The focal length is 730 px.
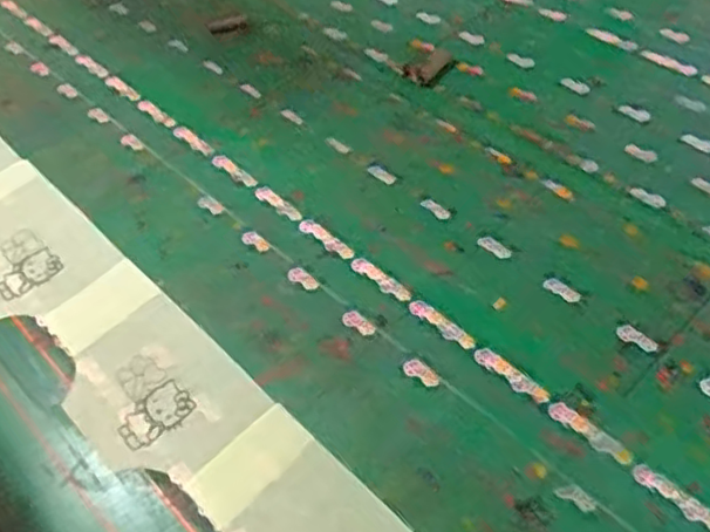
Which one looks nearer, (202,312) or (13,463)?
(13,463)

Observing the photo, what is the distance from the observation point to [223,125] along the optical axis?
3.139ft

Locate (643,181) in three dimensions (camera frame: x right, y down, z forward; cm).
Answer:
(30.4, -9.0, 77.9)

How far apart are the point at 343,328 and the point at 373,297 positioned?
45 millimetres

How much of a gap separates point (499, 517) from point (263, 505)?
0.186 metres

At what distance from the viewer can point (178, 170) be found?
2.806ft

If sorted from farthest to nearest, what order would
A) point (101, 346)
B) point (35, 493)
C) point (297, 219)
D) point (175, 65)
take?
point (175, 65)
point (297, 219)
point (101, 346)
point (35, 493)

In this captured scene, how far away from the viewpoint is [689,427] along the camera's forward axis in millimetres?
614

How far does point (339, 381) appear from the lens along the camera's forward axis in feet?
2.172

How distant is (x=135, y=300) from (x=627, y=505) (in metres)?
0.474

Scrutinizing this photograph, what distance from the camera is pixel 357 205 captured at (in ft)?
2.580

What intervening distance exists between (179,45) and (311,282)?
49.5cm

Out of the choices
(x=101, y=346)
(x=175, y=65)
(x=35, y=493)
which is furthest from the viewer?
(x=175, y=65)

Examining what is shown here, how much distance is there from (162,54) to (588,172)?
25.86 inches

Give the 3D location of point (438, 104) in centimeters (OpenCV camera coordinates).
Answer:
(10.3, -19.8, 89.6)

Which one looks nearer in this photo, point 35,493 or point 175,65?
point 35,493

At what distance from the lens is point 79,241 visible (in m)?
0.791

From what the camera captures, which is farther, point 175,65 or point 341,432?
point 175,65

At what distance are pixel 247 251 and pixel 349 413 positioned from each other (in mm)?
216

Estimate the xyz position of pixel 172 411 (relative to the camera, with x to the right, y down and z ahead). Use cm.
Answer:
(-16.1, 12.8, 64.9)

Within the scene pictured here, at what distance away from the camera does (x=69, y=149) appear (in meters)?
0.885

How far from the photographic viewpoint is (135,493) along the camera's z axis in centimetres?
60.9

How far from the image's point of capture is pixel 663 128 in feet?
2.713
